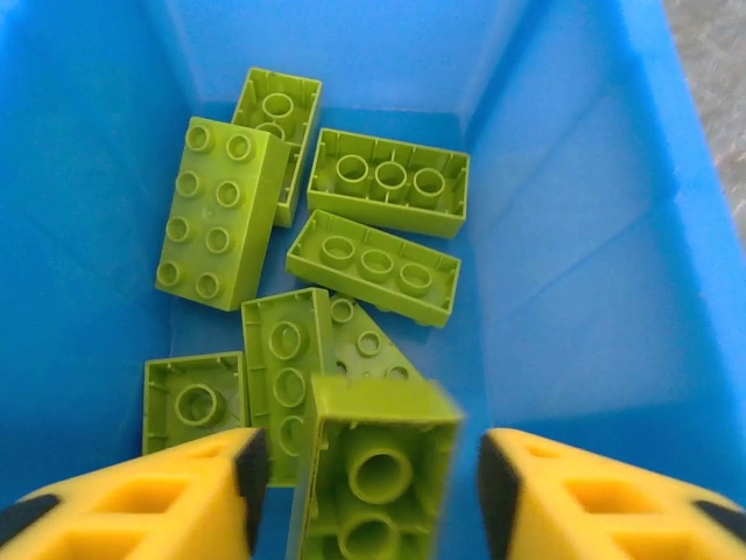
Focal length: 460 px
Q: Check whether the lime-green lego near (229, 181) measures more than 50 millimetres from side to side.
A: no
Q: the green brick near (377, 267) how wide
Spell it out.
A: twenty-seven millimetres
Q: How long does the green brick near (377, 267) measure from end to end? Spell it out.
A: sixty-three millimetres
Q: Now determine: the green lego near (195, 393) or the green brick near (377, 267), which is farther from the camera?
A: the green brick
